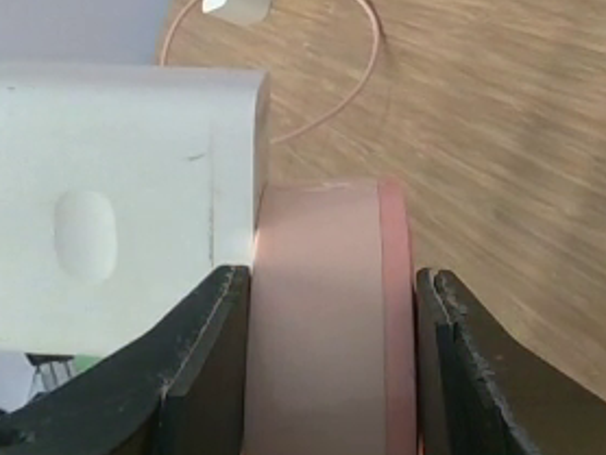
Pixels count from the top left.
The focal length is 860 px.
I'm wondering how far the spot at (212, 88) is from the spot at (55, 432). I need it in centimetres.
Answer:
About 8.6 cm.
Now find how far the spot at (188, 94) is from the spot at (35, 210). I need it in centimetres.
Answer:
About 3.5 cm.
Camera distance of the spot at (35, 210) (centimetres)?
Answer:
About 15.5 cm.
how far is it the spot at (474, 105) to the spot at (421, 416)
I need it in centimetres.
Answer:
About 23.4 cm.
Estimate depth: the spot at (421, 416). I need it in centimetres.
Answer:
About 13.8 cm.
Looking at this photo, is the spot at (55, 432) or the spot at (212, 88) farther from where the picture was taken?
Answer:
The spot at (212, 88).
